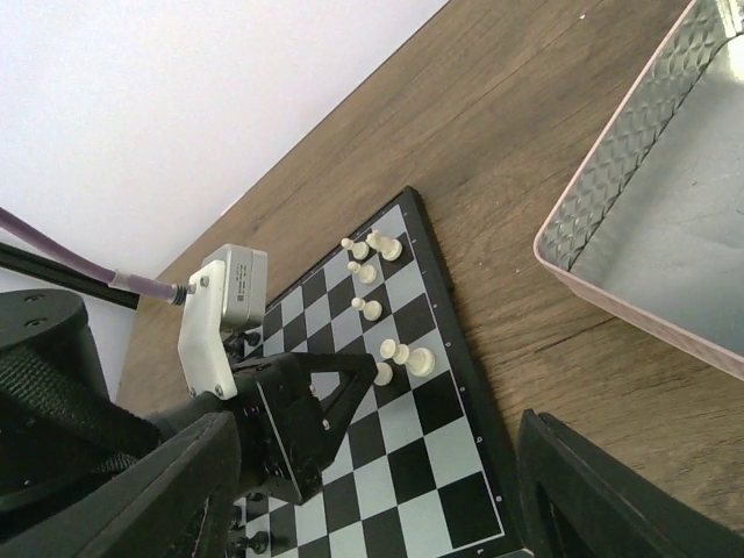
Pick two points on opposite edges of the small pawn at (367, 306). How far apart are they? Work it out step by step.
Physical span ~ 2.2 cm
Edge pixels: (358, 298), (379, 316)
Span in pixels = sqrt((379 - 358)**2 + (316 - 298)**2) = 28 px
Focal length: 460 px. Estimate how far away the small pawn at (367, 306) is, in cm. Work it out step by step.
Distance from the camera = focal length * physical span / span in pixels = 460 * 2.2 / 28 = 36.1 cm
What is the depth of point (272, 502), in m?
0.357
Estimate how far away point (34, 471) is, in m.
0.151
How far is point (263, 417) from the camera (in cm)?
21.3
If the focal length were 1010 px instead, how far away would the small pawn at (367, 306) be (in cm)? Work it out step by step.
Distance from the camera = focal length * physical span / span in pixels = 1010 * 2.2 / 28 = 79.4 cm
